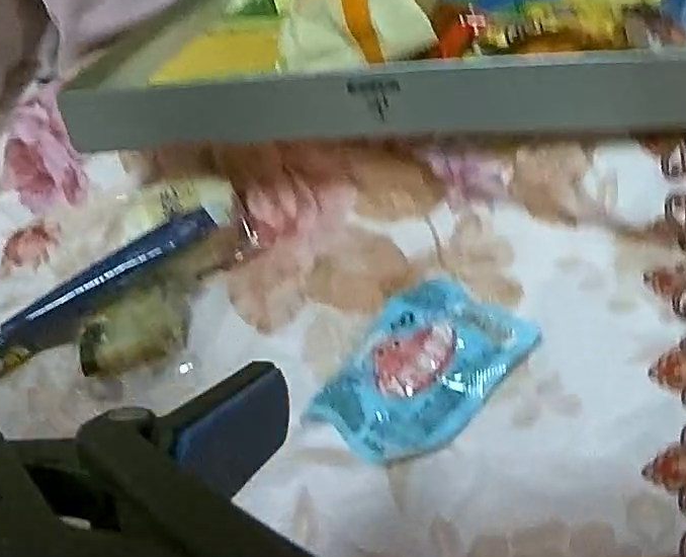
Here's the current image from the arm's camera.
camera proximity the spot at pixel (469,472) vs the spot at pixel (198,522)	The spot at pixel (198,522).
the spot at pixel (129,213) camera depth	17 in.
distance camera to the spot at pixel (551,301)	13 in.
